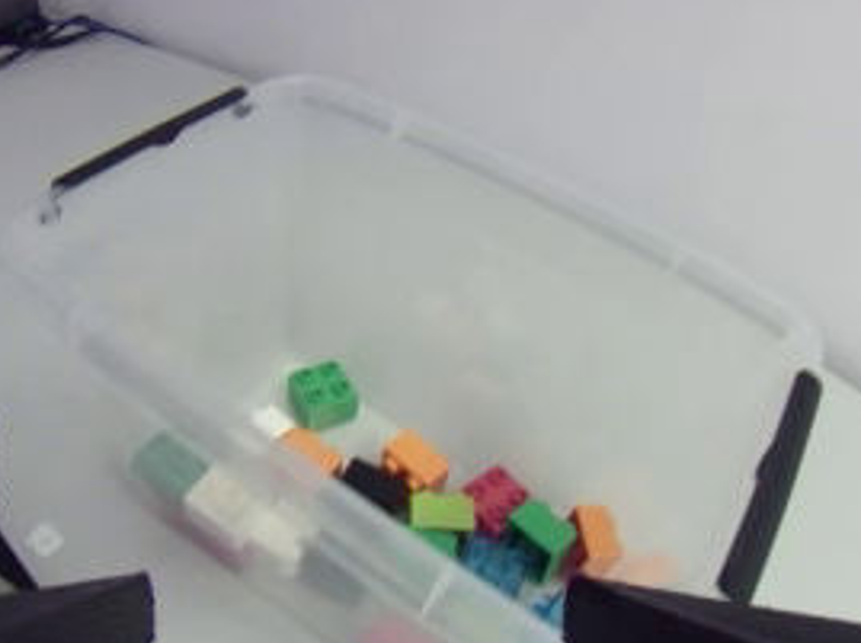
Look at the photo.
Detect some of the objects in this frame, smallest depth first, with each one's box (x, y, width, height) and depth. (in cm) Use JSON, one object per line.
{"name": "green toy brick", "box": [131, 432, 77, 70], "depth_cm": 30.4}
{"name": "blue toy brick", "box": [461, 534, 67, 64], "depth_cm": 34.2}
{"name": "orange toy brick", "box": [570, 505, 51, 71], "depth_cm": 34.3}
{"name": "green toy brick", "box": [509, 499, 70, 83], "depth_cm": 34.9}
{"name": "green toy brick", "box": [410, 493, 67, 41], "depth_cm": 35.3}
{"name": "red toy brick", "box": [464, 464, 64, 73], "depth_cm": 37.2}
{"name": "orange toy brick", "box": [381, 429, 70, 64], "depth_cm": 37.2}
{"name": "green toy brick", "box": [285, 361, 73, 71], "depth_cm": 40.7}

